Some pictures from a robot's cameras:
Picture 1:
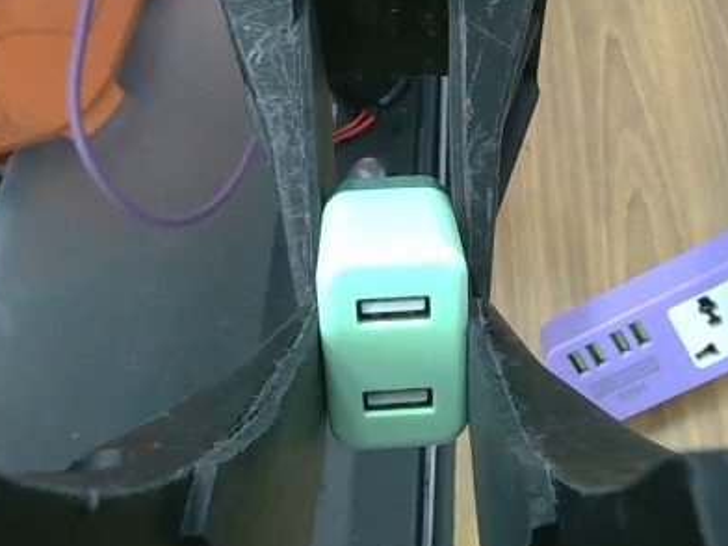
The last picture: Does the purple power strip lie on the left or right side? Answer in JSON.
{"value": "right"}
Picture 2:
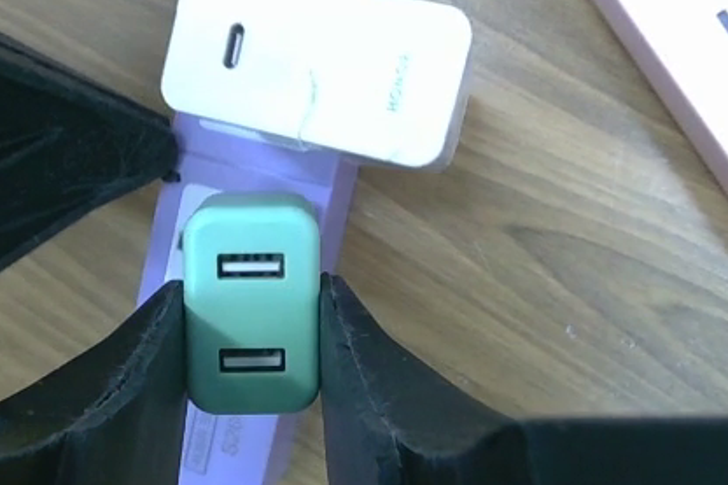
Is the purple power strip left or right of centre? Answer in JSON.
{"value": "left"}
